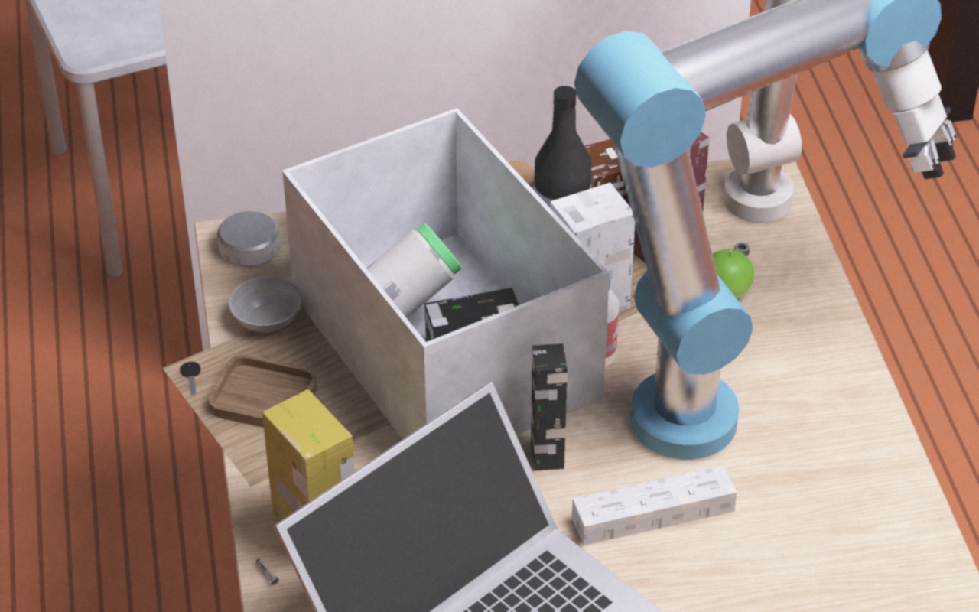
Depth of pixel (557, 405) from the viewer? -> 2.69 meters
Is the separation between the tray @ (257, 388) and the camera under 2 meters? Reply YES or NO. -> NO
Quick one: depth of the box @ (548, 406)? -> 2.69 meters
